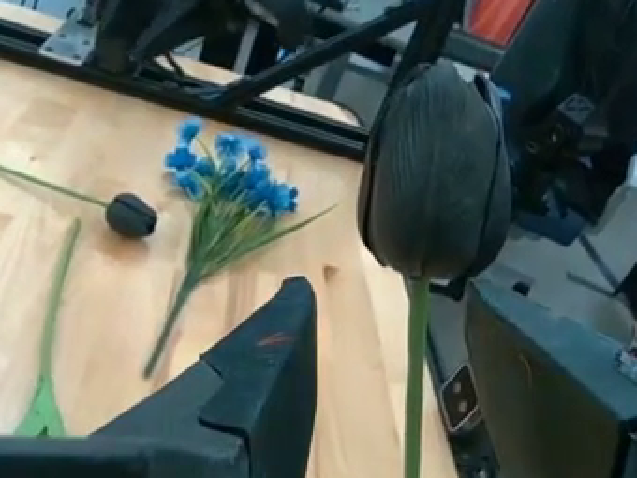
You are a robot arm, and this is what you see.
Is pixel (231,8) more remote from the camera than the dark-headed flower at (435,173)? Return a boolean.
true
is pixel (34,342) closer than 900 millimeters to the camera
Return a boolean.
true
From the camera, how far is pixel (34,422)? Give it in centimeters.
36.8 centimeters
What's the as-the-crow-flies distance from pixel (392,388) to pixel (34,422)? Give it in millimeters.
273 millimeters
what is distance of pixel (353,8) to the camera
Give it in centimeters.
128.8 centimeters
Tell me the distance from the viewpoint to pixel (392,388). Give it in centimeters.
51.4 centimeters
